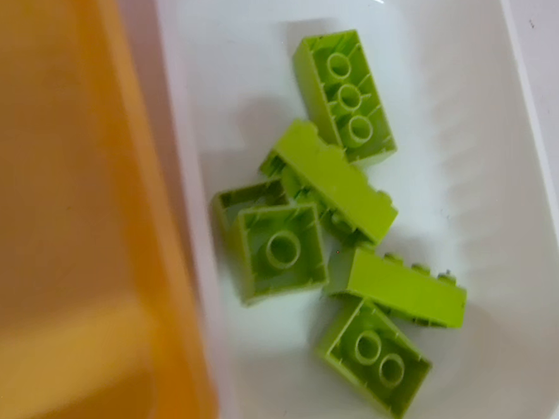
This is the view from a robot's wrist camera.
Query: farther from camera: the spot at pixel (407, 183) or the white tray seen at (532, 256)?
Result: the spot at pixel (407, 183)
Query: farther from camera: the spot at pixel (472, 108) or the spot at pixel (473, 410)?
Result: the spot at pixel (472, 108)
Query: Please give distance of the spot at pixel (493, 98) from the white tray seen at (532, 256).
Result: 7.7 centimetres
Query: The spot at pixel (7, 42) is how far from the camera?
Result: 19.7 centimetres
Query: Can you tell how far the spot at pixel (58, 35) is from the camera?
Result: 20.2 centimetres
Query: camera to the spot at pixel (493, 98) distance pls
Result: 21.1 centimetres
Query: How far is the spot at pixel (470, 85) from me, looking through this camera?
Result: 22.4 centimetres
Query: how far is it the spot at pixel (470, 85) to the spot at pixel (472, 108)
Result: 1.2 centimetres
